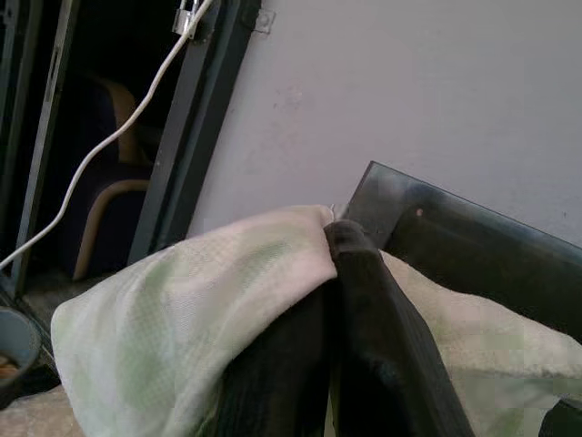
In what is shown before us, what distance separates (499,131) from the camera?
49.4cm

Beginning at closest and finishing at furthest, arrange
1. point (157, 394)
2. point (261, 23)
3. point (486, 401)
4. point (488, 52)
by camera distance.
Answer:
1. point (157, 394)
2. point (486, 401)
3. point (488, 52)
4. point (261, 23)

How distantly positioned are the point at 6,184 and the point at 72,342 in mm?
1375

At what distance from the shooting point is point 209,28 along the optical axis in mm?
666

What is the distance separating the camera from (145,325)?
0.221 feet

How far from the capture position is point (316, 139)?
0.620 m

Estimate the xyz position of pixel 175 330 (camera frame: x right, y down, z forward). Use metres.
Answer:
(-0.020, 0.020, 0.064)

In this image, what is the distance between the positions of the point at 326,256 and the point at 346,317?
1.3 centimetres

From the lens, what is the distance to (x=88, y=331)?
7.8 centimetres

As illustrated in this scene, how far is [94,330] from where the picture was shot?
0.077 meters

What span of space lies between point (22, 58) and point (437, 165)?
3.782 feet

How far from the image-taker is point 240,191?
684mm

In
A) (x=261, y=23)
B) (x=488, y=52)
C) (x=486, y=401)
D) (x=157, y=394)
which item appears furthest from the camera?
(x=261, y=23)

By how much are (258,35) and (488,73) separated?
0.403 m

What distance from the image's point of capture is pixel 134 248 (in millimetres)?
747

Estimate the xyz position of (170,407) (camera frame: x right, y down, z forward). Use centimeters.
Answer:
(-2.1, 3.3, 6.3)

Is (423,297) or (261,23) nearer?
(423,297)

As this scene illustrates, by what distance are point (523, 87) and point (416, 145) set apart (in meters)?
0.148

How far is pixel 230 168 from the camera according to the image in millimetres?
698

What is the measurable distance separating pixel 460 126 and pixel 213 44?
1.486 ft

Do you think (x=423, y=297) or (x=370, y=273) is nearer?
(x=370, y=273)

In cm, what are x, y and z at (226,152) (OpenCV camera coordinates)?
(-12.5, -11.9, 70.7)
